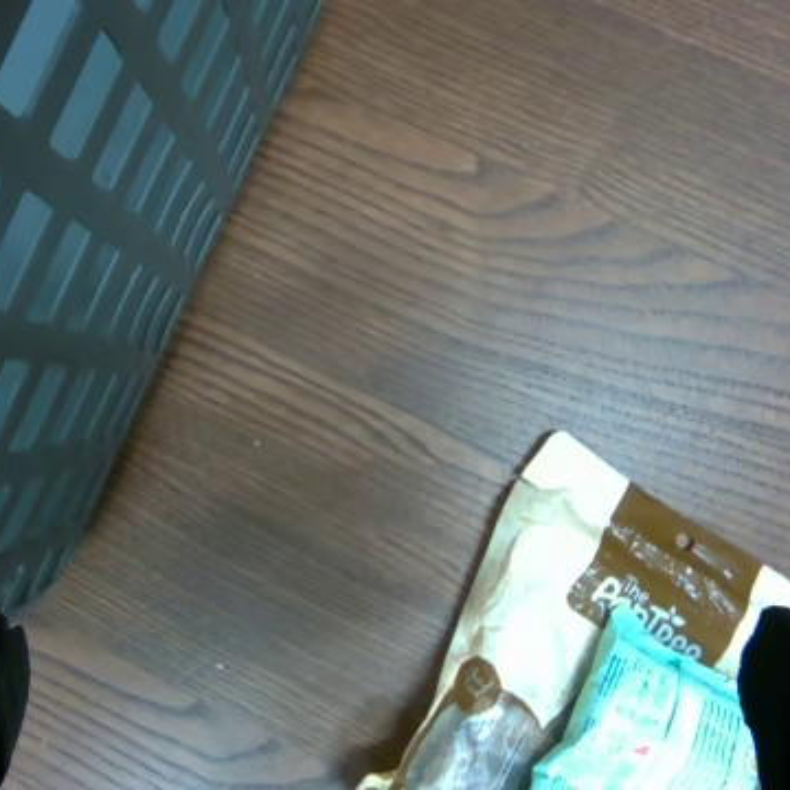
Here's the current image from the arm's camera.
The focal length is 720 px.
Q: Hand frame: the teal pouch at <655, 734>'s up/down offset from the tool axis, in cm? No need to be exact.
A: Looks like 17 cm down.
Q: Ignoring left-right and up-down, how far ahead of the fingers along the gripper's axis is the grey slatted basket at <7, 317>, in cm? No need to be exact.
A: Around 9 cm to go.
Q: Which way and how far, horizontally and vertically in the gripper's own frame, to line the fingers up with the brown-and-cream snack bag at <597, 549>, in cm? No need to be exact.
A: You'd move 10 cm right and 12 cm down.
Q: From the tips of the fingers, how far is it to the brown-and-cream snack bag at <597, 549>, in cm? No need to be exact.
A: 24 cm.
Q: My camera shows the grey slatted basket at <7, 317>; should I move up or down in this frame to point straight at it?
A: Shift up.
